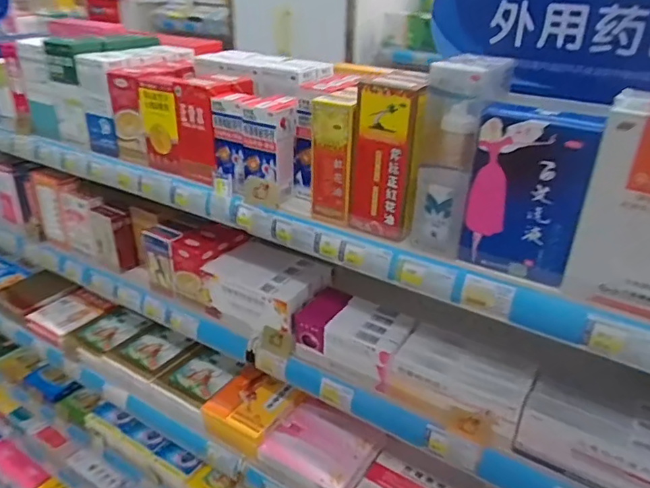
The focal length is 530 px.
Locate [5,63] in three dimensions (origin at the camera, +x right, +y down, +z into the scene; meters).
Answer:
(-0.524, -0.296, 0.874)

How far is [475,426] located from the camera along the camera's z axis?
62.4 cm

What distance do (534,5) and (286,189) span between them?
1.191 ft

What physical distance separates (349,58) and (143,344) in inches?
50.03

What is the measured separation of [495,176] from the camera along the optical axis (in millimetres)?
502

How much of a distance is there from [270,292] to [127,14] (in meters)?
2.068

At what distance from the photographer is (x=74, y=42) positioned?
773mm

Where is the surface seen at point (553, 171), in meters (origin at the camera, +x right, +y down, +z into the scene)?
(0.202, -0.064, 0.470)

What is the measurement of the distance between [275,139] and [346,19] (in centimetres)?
135.8

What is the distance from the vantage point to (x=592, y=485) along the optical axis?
56.7 cm

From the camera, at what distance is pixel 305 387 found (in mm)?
747

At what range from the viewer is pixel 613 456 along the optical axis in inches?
21.31

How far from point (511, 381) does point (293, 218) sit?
0.316 m

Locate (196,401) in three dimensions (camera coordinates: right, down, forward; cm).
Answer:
(-21.5, 26.4, 89.2)

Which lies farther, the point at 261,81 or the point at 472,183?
the point at 261,81

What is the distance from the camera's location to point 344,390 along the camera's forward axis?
27.93 inches

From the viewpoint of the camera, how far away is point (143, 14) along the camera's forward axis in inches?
91.39

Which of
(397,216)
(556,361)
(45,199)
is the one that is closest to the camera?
(397,216)

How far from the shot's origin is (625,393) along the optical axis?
0.590 meters

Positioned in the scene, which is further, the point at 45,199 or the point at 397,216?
the point at 45,199

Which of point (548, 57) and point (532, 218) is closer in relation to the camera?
point (532, 218)

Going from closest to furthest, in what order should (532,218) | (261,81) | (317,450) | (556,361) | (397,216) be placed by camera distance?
(532,218) → (397,216) → (556,361) → (261,81) → (317,450)

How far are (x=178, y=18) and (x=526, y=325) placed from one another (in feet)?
7.409
